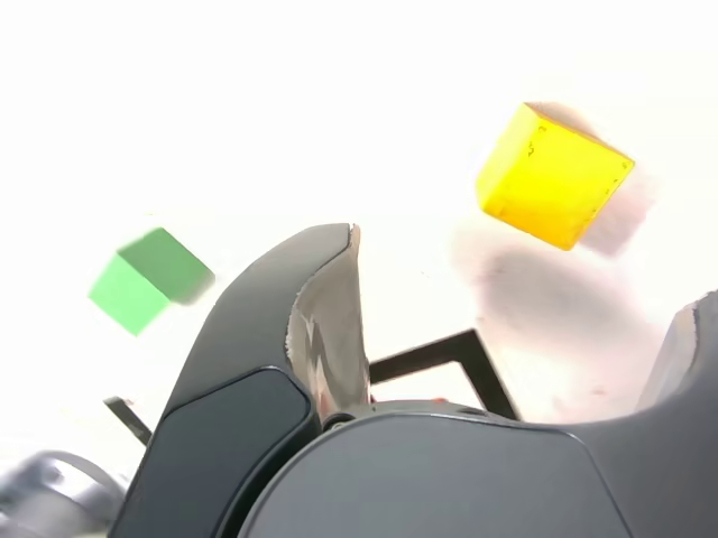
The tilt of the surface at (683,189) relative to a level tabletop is 0 deg.
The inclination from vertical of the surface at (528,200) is 88 deg.
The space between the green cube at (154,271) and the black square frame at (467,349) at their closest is 10.9 cm.
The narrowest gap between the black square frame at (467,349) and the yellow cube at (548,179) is 8.0 cm.
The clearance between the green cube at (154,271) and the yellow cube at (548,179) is 16.0 cm.
